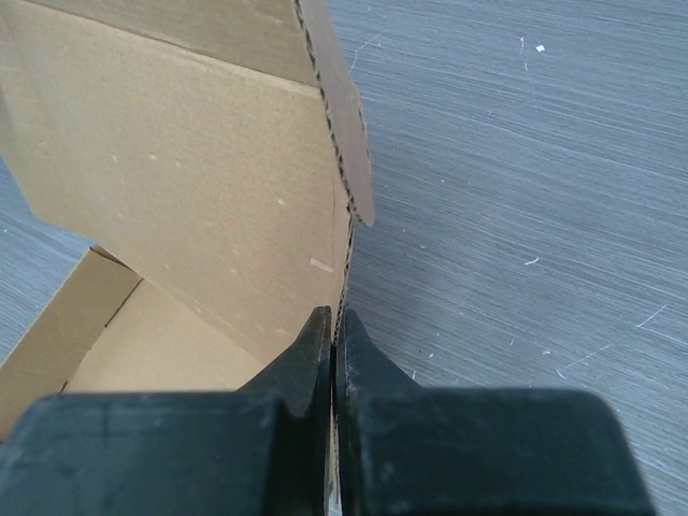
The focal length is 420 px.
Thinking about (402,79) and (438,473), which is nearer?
(438,473)

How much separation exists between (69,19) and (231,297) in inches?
6.04

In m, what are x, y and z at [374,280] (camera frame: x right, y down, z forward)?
(0.031, 0.014, 0.359)

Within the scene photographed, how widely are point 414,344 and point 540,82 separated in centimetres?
26.6

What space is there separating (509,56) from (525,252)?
0.640ft

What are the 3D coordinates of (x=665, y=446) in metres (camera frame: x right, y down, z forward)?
(0.225, 0.126, 0.287)

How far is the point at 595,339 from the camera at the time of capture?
0.315 m

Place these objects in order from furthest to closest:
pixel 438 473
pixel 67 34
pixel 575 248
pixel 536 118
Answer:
pixel 536 118 → pixel 575 248 → pixel 67 34 → pixel 438 473

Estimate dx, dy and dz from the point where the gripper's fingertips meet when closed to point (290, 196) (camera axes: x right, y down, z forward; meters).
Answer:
(-0.016, -0.044, 0.016)

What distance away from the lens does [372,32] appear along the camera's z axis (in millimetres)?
434

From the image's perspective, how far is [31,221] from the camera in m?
0.445

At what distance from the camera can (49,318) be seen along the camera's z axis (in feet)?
1.121

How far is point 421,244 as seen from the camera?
0.361 metres

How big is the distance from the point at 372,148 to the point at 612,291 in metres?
0.232

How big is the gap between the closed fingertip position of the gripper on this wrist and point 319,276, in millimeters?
31

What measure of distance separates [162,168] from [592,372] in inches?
12.59

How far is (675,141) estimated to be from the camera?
0.346 meters

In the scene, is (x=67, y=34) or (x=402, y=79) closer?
(x=67, y=34)

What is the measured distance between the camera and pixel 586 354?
0.313 m

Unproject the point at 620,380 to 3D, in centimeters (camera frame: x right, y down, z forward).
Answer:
(20.6, 8.5, 30.4)

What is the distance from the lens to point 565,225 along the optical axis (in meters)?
0.343

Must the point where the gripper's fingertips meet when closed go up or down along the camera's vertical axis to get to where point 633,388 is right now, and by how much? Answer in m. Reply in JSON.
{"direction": "down", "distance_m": 0.073}

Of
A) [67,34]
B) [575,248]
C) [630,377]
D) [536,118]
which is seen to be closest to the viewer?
[67,34]

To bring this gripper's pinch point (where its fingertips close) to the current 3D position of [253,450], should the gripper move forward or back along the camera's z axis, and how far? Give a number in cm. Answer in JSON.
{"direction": "back", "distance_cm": 11.5}

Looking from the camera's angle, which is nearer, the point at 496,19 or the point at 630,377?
the point at 630,377

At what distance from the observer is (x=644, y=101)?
36.0 centimetres

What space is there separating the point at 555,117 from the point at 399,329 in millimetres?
234
